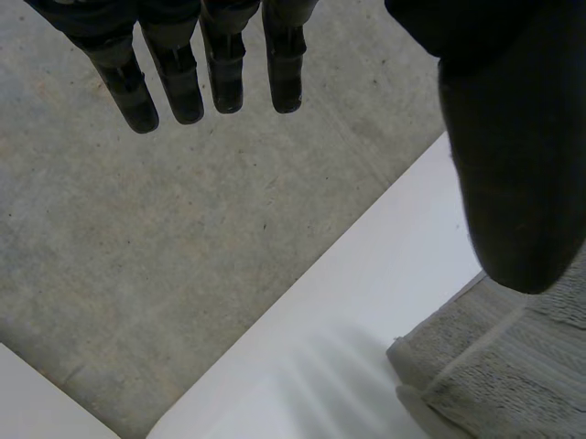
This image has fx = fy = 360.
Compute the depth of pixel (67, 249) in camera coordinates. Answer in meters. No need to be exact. approx. 0.48 meters
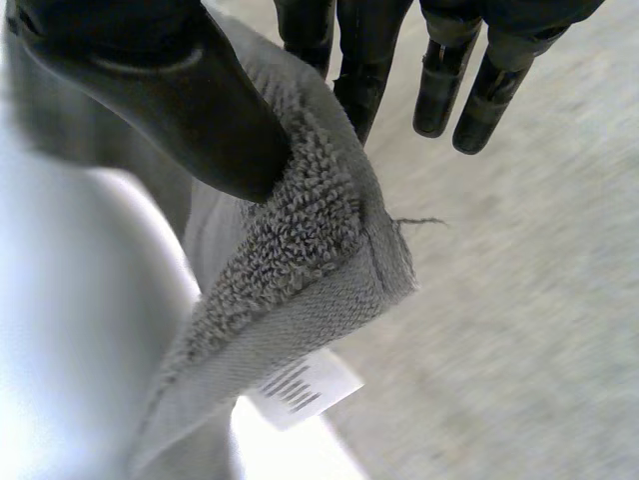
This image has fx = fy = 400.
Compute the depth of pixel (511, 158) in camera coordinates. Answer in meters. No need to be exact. approx. 0.56 meters
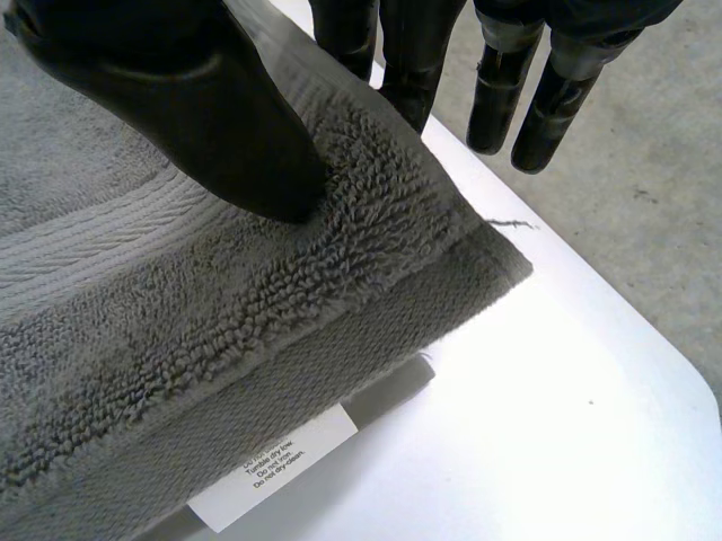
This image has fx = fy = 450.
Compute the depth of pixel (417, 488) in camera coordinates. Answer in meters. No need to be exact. approx. 0.22 meters
